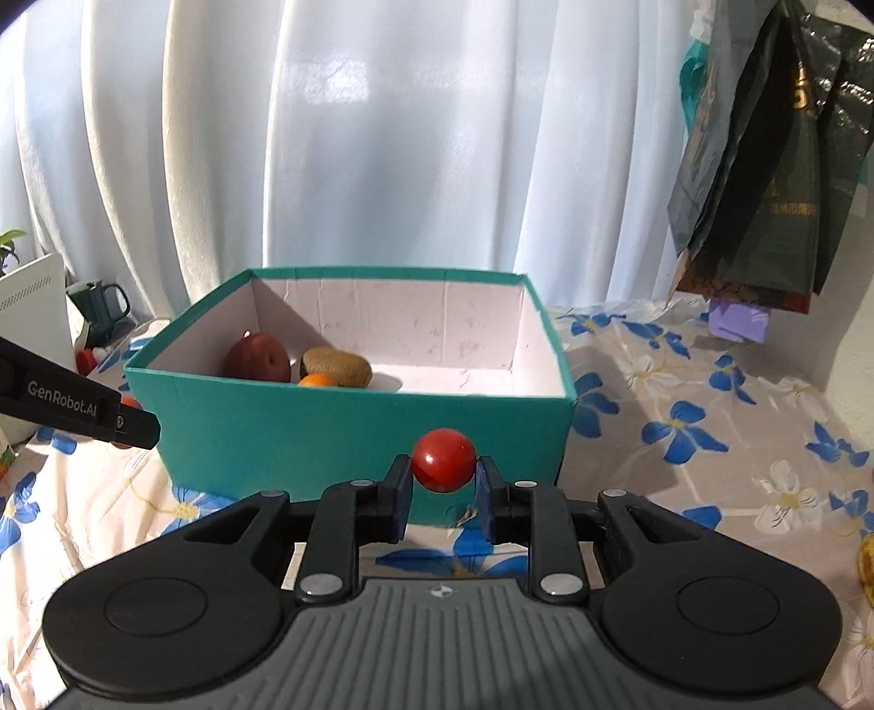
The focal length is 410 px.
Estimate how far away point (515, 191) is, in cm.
49.6
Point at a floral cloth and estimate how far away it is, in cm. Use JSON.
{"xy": [690, 420], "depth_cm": 35.6}
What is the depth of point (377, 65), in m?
0.379
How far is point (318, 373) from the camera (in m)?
0.357
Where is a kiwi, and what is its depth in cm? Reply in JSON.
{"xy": [347, 368], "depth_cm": 36.1}
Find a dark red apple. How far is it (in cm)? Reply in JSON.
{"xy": [256, 356], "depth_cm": 33.1}
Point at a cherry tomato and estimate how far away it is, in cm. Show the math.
Position in the image: (444, 454)
Opposite edges: (443, 429), (443, 492)
Size in pixels = 492 - 429 = 63 px
True size: about 2.1 cm
Distance = focal length * true size / size in pixels = 410 * 2.1 / 63 = 13.7 cm
